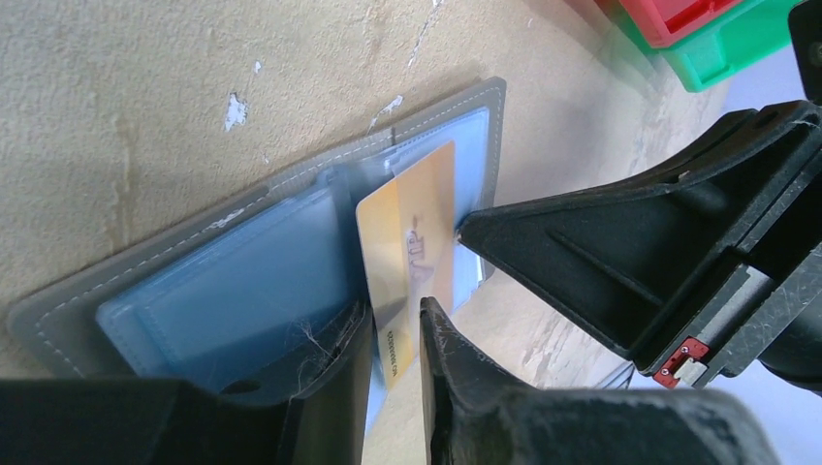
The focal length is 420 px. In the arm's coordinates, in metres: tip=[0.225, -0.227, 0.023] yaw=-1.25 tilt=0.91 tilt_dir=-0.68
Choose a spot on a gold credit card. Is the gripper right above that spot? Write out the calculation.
Gold credit card: pixel (406, 212)
Spot straight below the gripper: (395, 306)
Error right in the image ~ 0.005 m
Error up in the image ~ 0.034 m
Image right, in the arm's axes = (cos(yaw), sin(yaw)) = (cos(-1.25), sin(-1.25)) = (0.315, -0.949)
Image up, in the arm's axes = (-sin(yaw), cos(yaw)) = (0.949, 0.315)
Move = error right * image right + error up * image up = 0.005 * (0.315, -0.949) + 0.034 * (0.949, 0.315) = (0.034, 0.006) m
New position = tip + move = (0.225, -0.227) + (0.034, 0.006) = (0.259, -0.221) m
Distance to move = sqrt(0.034**2 + 0.006**2) = 0.035 m
Lined up (within 0.02 m)? 0.035 >= 0.02, so no
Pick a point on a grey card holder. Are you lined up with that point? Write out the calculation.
Grey card holder: pixel (52, 324)
Spot straight below the gripper: (395, 306)
Error right in the image ~ -0.087 m
Error up in the image ~ 0.030 m (measured in the arm's xy plane; from this camera angle, the point appears below the landing spot)
Image right, in the arm's axes = (cos(yaw), sin(yaw)) = (cos(-1.25), sin(-1.25)) = (0.315, -0.949)
Image up, in the arm's axes = (-sin(yaw), cos(yaw)) = (0.949, 0.315)
Move = error right * image right + error up * image up = -0.087 * (0.315, -0.949) + 0.030 * (0.949, 0.315) = (0.001, 0.092) m
New position = tip + move = (0.225, -0.227) + (0.001, 0.092) = (0.226, -0.135) m
Distance to move = sqrt(0.001**2 + 0.092**2) = 0.092 m
Lined up (within 0.02 m)? 0.092 >= 0.02, so no
